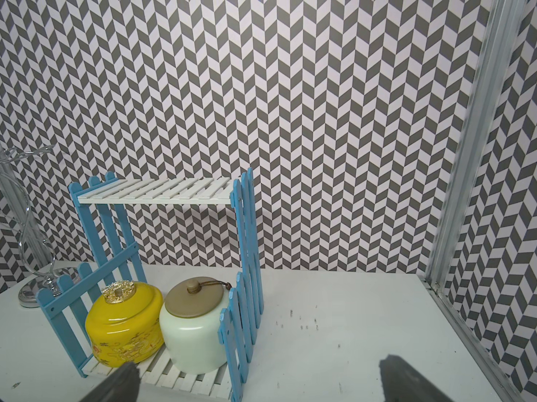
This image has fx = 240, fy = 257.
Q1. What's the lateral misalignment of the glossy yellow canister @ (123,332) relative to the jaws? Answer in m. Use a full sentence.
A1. The side offset from the fingertips to the glossy yellow canister @ (123,332) works out to 0.197 m left.

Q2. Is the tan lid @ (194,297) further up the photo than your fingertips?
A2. Yes.

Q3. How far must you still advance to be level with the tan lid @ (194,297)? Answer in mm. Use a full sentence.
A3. The approach depth from the fingertips to the tan lid @ (194,297) is about 244 mm.

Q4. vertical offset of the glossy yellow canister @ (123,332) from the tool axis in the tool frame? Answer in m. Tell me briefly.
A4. Go 0.228 m down.

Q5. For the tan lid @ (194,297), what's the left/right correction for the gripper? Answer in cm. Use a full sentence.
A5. To line the gripper up with the tan lid @ (194,297), it needs to move 8.4 cm left.

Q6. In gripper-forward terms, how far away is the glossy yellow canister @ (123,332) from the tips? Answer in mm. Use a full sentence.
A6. The approach-axis offset between the TCP and the glossy yellow canister @ (123,332) is 216 mm.

